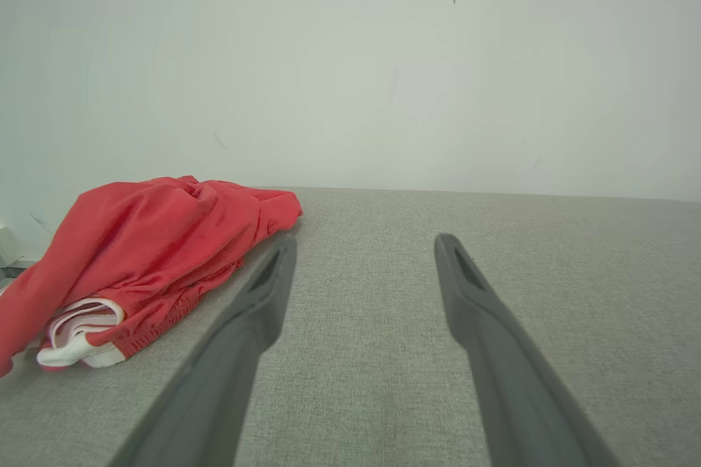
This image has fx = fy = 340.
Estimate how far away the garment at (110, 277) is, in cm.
23.5
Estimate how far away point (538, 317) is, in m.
0.259
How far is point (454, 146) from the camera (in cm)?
62.4
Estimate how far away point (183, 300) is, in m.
0.254
